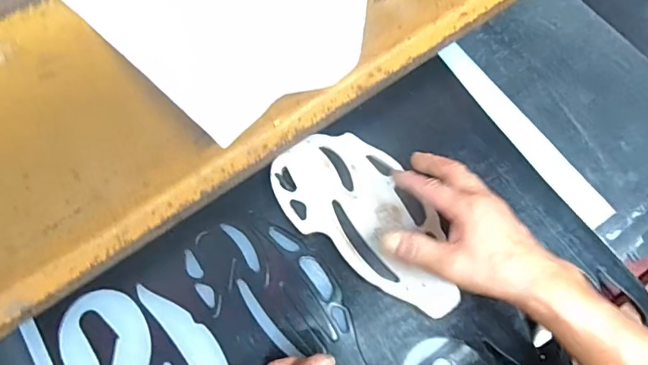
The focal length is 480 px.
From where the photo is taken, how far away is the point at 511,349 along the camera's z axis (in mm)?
471

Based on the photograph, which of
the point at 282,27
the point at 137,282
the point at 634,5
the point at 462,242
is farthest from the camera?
the point at 634,5

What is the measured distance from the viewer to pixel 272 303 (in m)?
0.498

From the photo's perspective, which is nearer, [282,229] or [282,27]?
[282,27]

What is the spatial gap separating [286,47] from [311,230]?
20.9 cm

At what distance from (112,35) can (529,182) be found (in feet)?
1.466

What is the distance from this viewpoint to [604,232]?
545mm

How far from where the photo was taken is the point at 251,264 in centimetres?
51.0

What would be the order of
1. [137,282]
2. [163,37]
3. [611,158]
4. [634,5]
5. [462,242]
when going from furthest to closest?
1. [634,5]
2. [611,158]
3. [137,282]
4. [462,242]
5. [163,37]

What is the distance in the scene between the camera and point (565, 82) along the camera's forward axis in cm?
60.7

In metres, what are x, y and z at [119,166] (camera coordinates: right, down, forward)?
(-0.171, -0.013, 0.396)

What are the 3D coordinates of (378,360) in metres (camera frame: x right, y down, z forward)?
(0.054, 0.177, 0.473)

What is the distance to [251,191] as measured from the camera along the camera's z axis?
529 millimetres

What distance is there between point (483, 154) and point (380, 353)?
0.814 feet

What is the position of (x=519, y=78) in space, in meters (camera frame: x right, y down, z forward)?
(0.251, -0.134, 0.608)

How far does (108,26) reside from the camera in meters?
0.269

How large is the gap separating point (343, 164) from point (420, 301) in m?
0.165

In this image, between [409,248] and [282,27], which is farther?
[409,248]

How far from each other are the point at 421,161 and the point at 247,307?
23.3 cm

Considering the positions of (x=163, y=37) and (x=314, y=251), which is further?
(x=314, y=251)

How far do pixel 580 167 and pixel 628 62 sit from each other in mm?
175

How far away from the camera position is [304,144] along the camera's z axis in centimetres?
53.4

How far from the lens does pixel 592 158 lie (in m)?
0.568
